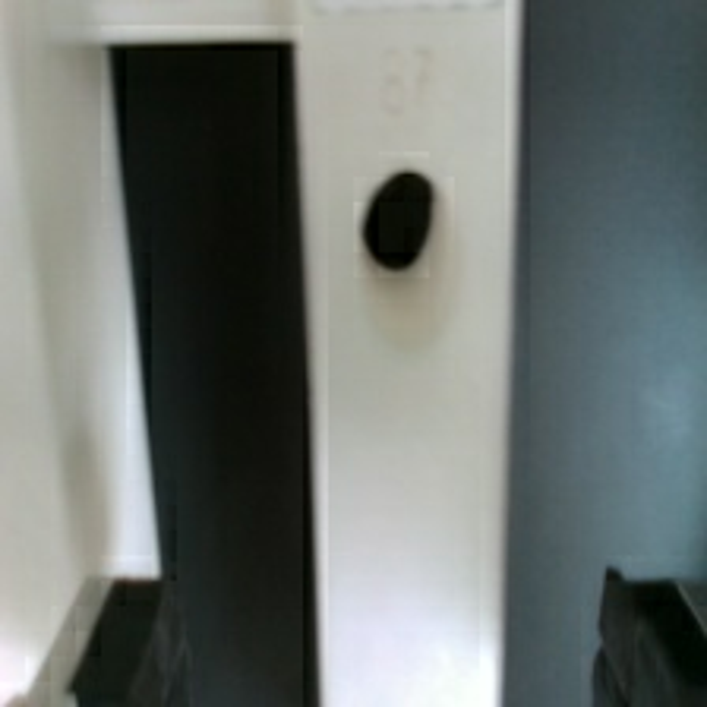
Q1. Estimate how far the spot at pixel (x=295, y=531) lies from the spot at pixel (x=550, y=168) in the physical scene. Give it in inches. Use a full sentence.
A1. A string stretched from the spot at pixel (x=550, y=168) to the spot at pixel (x=295, y=531) would measure 3 inches.

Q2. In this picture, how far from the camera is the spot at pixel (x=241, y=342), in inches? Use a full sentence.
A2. The range from the camera to the spot at pixel (x=241, y=342) is 4 inches.

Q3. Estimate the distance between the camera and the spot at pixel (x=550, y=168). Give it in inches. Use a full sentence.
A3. From the lens, the spot at pixel (x=550, y=168) is about 4 inches away.

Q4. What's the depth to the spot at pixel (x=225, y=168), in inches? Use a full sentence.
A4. The depth at the spot at pixel (x=225, y=168) is 4 inches.

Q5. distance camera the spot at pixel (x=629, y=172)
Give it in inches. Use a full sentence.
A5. The z-distance from the camera to the spot at pixel (x=629, y=172) is 4 inches.

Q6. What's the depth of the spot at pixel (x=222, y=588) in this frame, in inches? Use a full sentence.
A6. Along the camera's viewing axis, the spot at pixel (x=222, y=588) is 5 inches out.

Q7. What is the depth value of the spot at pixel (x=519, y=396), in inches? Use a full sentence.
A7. The spot at pixel (x=519, y=396) sits 4 inches from the camera.

